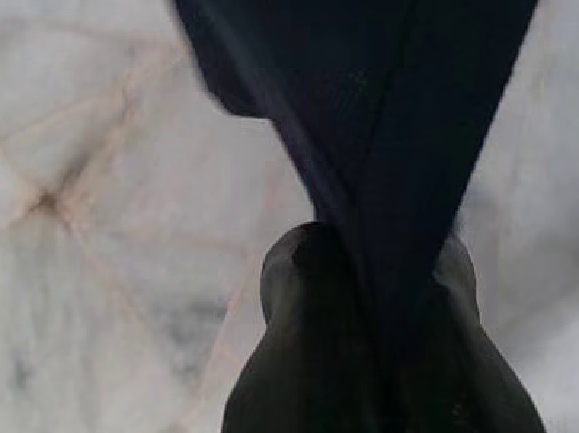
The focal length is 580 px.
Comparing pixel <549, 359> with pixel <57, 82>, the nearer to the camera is pixel <549, 359>.
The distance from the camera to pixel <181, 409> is 27.0 in.
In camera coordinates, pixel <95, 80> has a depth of 28.9 in.
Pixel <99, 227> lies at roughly 28.1 in from the camera.
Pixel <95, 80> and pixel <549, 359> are 24.9 in apart.
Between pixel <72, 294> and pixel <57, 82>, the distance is 10.4 in.
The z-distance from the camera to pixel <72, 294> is 28.1 in.
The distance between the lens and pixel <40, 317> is 28.2 in.
